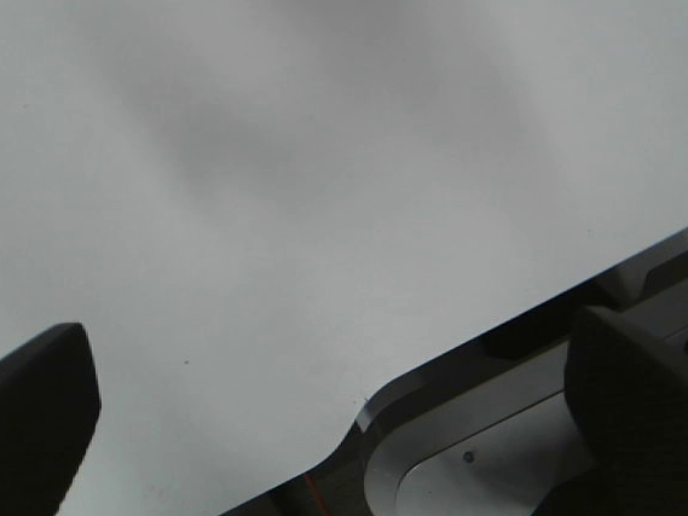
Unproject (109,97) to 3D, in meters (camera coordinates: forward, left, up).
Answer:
(0.271, 0.108, 0.074)

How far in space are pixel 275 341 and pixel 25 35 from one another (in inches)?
7.28

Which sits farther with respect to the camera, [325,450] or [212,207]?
[325,450]

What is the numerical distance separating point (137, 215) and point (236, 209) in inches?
1.88

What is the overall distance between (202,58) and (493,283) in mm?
183

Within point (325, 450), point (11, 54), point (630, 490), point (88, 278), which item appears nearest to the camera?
point (630, 490)

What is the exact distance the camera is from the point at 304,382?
32.0cm

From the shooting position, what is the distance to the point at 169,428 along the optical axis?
0.320 m

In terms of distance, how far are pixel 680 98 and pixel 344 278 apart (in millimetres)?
188

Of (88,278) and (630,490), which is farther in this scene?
(88,278)

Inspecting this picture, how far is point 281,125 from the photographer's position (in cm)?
28.2

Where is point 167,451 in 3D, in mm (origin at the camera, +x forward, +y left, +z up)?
(323, 94, -102)

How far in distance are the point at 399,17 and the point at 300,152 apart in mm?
78

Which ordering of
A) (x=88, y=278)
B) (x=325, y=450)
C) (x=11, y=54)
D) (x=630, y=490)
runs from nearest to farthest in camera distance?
(x=630, y=490) < (x=11, y=54) < (x=88, y=278) < (x=325, y=450)

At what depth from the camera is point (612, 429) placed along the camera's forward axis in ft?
0.359

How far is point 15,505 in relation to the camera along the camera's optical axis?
0.311ft

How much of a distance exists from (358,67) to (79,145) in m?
0.136

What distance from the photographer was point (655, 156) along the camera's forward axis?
11.92 inches

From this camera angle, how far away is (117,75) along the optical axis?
269 millimetres

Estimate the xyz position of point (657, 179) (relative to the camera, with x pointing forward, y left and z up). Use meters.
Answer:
(0.306, -0.158, 0.040)

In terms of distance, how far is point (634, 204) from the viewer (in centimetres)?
30.9

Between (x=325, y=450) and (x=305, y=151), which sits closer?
(x=305, y=151)

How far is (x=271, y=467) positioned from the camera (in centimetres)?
33.2
